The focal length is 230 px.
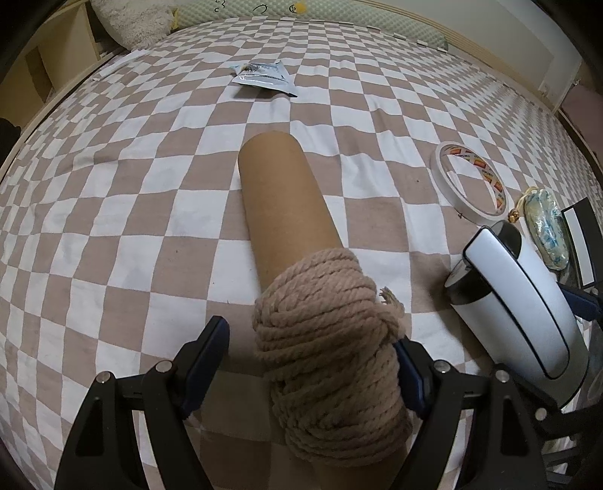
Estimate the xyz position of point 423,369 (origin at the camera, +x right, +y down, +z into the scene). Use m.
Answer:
(0.052, 0.047, 0.079)

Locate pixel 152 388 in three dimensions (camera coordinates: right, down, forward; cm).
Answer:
(-5.5, 4.9, 6.4)

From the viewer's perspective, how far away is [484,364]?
0.123 metres

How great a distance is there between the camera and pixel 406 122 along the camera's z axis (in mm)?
229

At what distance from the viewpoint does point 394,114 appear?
233mm

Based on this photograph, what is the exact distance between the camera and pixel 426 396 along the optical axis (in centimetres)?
6.6

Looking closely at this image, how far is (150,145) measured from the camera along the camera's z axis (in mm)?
196

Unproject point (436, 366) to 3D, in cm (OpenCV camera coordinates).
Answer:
(5.8, 4.6, 7.7)

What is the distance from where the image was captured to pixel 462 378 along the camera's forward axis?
66mm

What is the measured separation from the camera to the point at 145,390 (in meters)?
0.061

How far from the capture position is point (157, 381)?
0.223ft

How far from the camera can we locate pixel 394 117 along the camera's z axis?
23.1 centimetres
